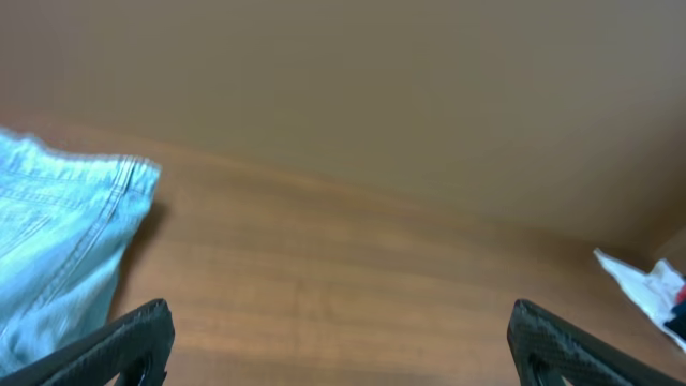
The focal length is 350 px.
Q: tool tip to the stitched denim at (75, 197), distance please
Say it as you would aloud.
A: Three hundred forty-seven millimetres
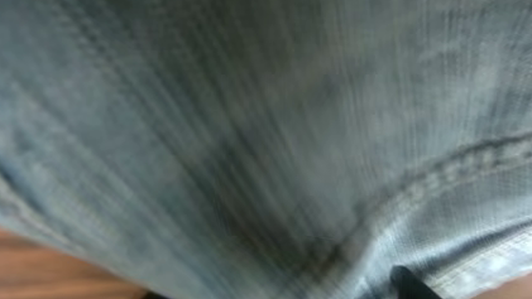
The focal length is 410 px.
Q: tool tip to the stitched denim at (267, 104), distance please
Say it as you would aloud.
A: Forty-eight millimetres
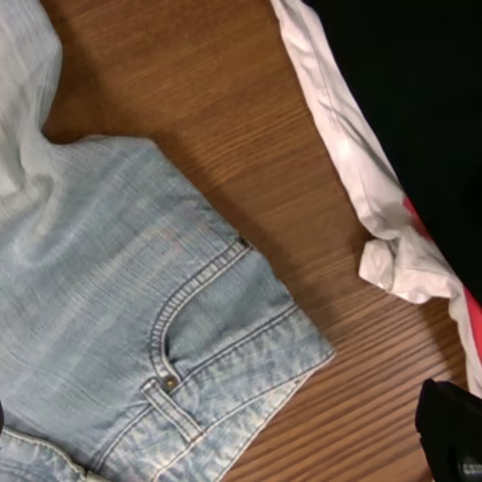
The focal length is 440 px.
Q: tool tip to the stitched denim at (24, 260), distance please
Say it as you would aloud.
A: Two hundred thirty-eight millimetres
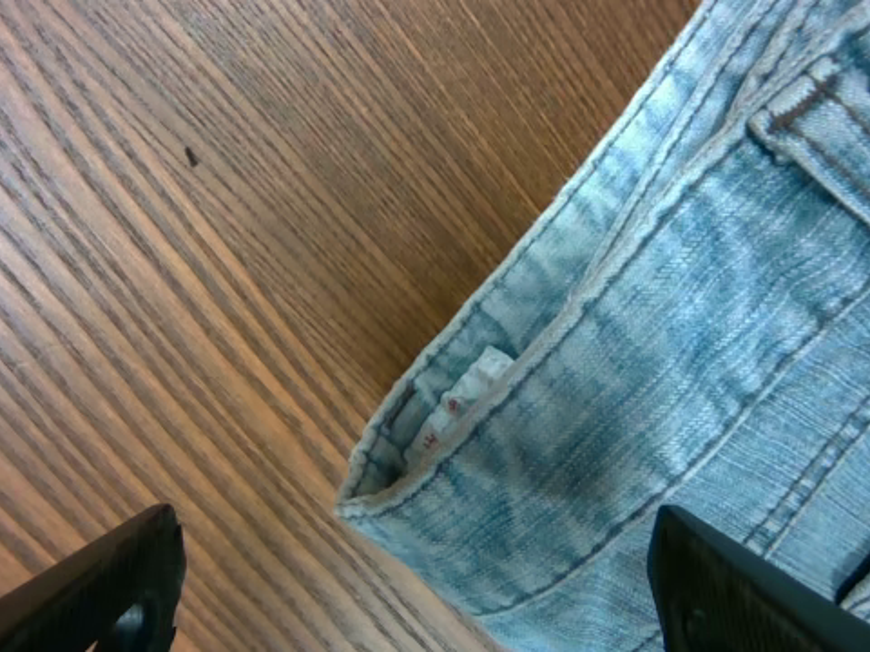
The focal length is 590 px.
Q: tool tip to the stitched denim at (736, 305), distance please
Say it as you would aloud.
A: One hundred millimetres
